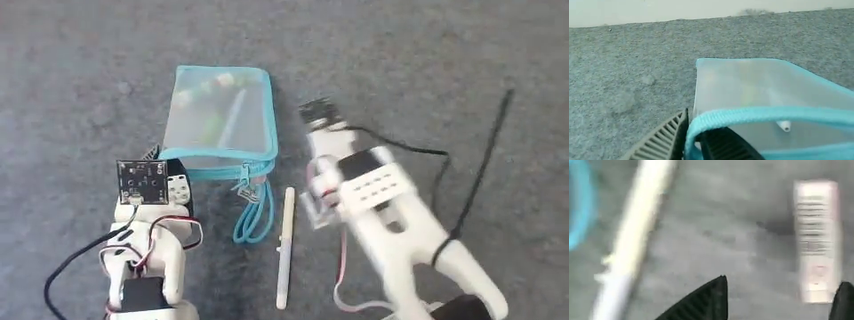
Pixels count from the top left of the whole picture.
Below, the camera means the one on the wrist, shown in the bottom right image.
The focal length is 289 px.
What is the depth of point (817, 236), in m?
0.132
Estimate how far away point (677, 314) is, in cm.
10.2
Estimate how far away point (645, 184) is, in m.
0.134
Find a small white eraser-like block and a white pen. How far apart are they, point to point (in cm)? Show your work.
Small white eraser-like block: at (816, 237), depth: about 13.2 cm
White pen: at (630, 253), depth: about 14.3 cm
Gap in the image plane: about 9.0 cm
Depth gap = 14.3 - 13.2 = 1.1 cm
Distance = sqrt(gap in the image plane^2 + depth gap^2) = sqrt(9.0^2 + 1.1^2) = 9.1 cm
